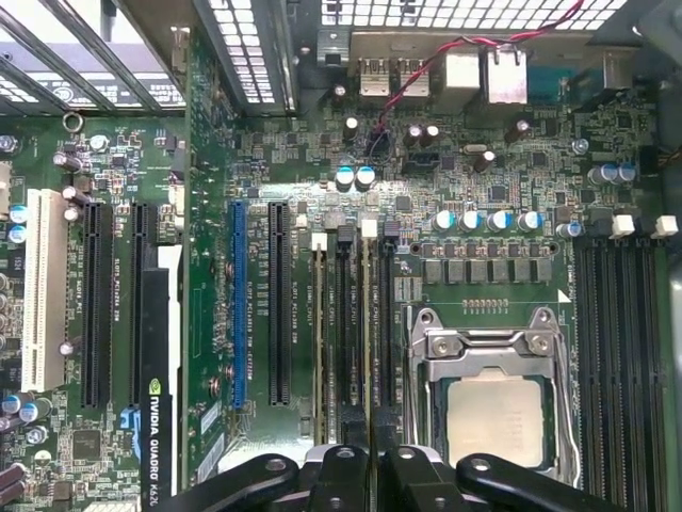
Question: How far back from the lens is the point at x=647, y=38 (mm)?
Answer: 165

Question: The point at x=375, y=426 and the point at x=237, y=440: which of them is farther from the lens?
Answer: point at x=237, y=440

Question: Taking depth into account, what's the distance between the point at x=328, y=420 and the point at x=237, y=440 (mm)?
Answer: 43

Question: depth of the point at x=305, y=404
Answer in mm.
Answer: 191

